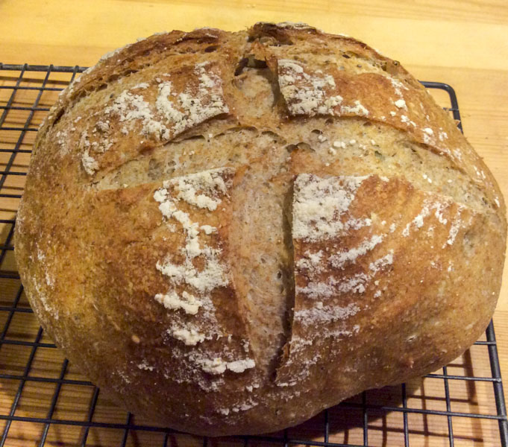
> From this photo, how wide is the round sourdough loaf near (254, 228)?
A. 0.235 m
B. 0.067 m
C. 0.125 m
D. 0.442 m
A. 0.235 m
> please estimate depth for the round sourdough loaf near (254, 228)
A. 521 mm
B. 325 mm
B. 325 mm
